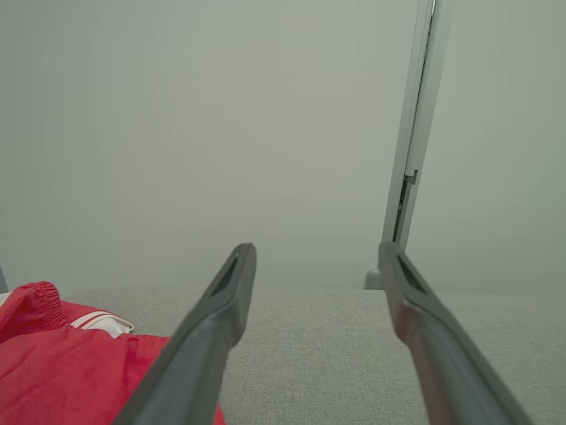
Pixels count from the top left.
**Question:** How far away does the garment located at x=35, y=374 sit from the point where this was shot?
(A) 0.210m
(B) 0.115m
**Answer:** (A)

**Question:** Distance, the surface at x=245, y=35 to the garment located at x=35, y=374?
(A) 0.191m
(B) 0.105m
(C) 0.346m
(D) 0.629m
**Answer:** (D)

**Question:** Estimate how far from the lens the surface at x=337, y=269 is.
(A) 0.785m
(B) 2.461m
(C) 1.390m
**Answer:** (A)

**Question:** Could you tell me how far apart the surface at x=89, y=412 and the surface at x=337, y=269 really are?
(A) 0.333m
(B) 0.175m
(C) 0.091m
(D) 0.637m
**Answer:** (D)

